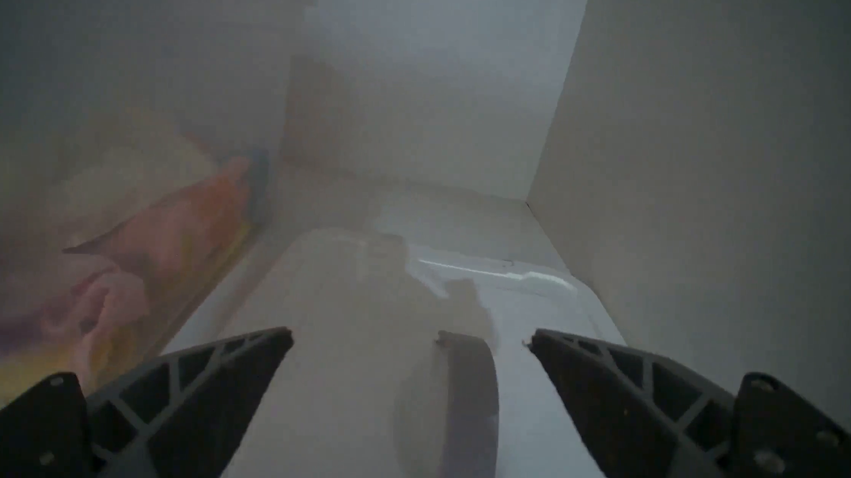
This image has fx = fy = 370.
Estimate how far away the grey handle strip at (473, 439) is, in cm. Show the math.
Physical span ≈ 2.4 cm
Opposite edges: (444, 438), (498, 440)
Span in the image = sqrt((498 - 444)^2 + (440 - 438)^2) = 54 px
Distance from the camera = focal length * physical span / span in the image = 370 * 2.4 / 54 = 16.4 cm
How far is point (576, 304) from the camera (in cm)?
33.2
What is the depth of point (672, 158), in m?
0.278
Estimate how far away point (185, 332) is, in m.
0.228
